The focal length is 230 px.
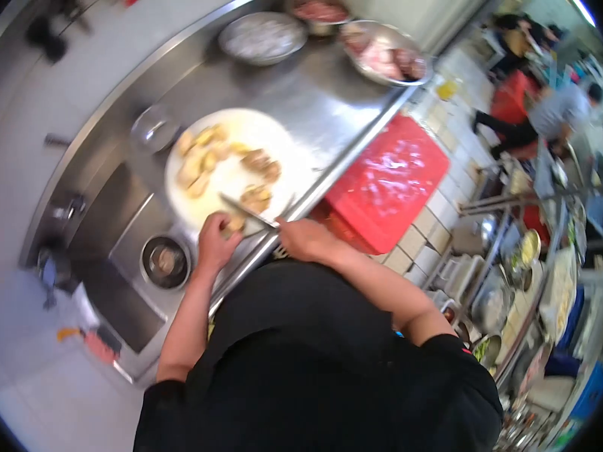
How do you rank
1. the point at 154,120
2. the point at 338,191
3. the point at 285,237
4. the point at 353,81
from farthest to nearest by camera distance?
the point at 338,191 > the point at 353,81 > the point at 154,120 > the point at 285,237

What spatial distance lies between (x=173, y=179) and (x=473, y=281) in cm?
150.9

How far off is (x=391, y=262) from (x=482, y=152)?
1.472 metres

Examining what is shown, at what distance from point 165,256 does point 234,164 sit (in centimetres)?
64.4

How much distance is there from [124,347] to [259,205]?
2.497 feet

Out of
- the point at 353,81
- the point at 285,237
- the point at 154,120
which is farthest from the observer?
the point at 353,81

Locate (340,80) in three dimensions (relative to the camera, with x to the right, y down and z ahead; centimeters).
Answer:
(15.8, -56.9, 77.5)

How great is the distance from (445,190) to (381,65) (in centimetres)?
135.7

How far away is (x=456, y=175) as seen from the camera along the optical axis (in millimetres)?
1658

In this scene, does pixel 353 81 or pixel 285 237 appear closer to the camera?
pixel 285 237

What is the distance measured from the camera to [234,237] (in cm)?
51.9

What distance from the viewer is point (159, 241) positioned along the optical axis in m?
0.893

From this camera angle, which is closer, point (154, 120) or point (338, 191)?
point (154, 120)

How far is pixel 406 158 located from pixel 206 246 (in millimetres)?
964

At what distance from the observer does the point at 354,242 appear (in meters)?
1.062

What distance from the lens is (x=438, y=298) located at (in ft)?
4.054

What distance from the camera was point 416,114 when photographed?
67.79 inches

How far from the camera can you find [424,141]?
3.365ft

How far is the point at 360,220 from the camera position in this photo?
0.962 m

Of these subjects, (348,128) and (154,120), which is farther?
(348,128)

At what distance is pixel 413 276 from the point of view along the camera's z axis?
1.520 m

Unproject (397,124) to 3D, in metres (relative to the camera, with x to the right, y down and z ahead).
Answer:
(0.479, -0.496, 1.005)

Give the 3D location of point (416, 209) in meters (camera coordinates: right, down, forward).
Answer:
(0.548, -0.075, 1.014)
